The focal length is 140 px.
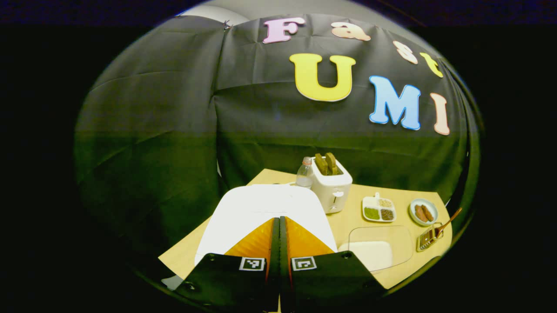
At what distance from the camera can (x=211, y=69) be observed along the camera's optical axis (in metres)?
0.675

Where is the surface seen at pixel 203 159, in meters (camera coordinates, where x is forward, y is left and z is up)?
(0.805, 0.487, -0.013)

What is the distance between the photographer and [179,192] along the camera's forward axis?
672 millimetres

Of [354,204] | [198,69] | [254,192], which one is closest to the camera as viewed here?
[254,192]

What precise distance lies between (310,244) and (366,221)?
0.475 metres

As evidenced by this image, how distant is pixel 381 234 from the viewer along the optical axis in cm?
30.9

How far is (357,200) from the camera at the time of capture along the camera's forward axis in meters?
0.536

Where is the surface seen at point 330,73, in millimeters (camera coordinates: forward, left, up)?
(574, -275, 513)

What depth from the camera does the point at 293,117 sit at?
71.8 cm

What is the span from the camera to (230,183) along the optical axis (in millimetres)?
999

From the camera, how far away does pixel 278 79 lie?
0.659m

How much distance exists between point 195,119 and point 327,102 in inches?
30.10

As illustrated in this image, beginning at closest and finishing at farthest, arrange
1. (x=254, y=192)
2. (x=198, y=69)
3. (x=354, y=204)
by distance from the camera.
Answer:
(x=254, y=192), (x=354, y=204), (x=198, y=69)

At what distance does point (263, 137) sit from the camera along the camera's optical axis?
0.799 m

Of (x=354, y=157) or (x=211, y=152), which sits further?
(x=211, y=152)

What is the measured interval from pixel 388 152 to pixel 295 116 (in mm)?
606

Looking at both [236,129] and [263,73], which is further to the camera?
[236,129]

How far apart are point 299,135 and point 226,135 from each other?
1.515 feet

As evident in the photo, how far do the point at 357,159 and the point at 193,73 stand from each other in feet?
3.765

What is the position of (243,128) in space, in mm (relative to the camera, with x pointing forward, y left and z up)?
(806, 209, 206)

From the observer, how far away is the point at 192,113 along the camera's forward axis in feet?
2.208

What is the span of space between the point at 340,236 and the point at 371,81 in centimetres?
84.3
